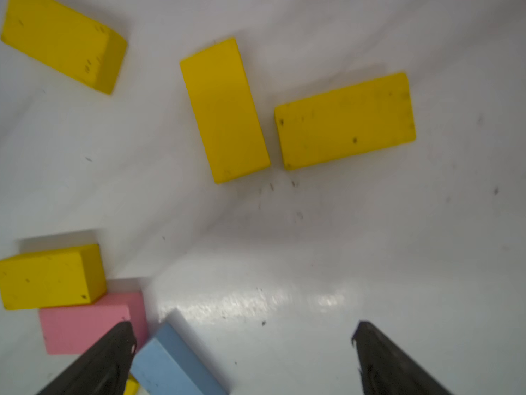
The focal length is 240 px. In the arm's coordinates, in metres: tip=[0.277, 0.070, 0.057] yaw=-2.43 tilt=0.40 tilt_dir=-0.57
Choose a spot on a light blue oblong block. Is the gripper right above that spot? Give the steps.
Light blue oblong block: at (168, 370)
Where the gripper would land: (253, 286)
Gap right in the image ≈ -0.049 m
Gap up in the image ≈ -0.045 m
Image right, in the arm's axes = (cos(yaw), sin(yaw)) = (cos(-2.43), sin(-2.43)) = (-0.757, -0.653)
Image up, in the arm's axes = (-sin(yaw), cos(yaw)) = (0.653, -0.757)
Move = gap right × image right + gap up × image up = -0.049 × (-0.757, -0.653) + (-0.045) × (0.653, -0.757) = (0.008, 0.066) m
Goal = tip + move = (0.277, 0.070) + (0.008, 0.066) = (0.285, 0.136) m
Distance to move = √(0.008² + 0.066²) = 0.066 m
Lined up (within 0.02 m)? 0.066 ≥ 0.02, so no
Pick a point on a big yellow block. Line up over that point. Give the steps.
Big yellow block: at (48, 278)
Where the gripper would land: (253, 286)
Gap right in the image ≈ -0.122 m
Gap up in the image ≈ 0.004 m
Image right, in the arm's axes = (cos(yaw), sin(yaw)) = (cos(-2.43), sin(-2.43)) = (-0.757, -0.653)
Image up, in the arm's axes = (-sin(yaw), cos(yaw)) = (0.653, -0.757)
Move = gap right × image right + gap up × image up = -0.122 × (-0.757, -0.653) + 0.004 × (0.653, -0.757) = (0.095, 0.077) m
Goal = tip + move = (0.277, 0.070) + (0.095, 0.077) = (0.372, 0.147) m
Distance to move = √(0.095² + 0.077²) = 0.122 m
Already lined up (within 0.02 m)? 0.122 ≥ 0.02, so no
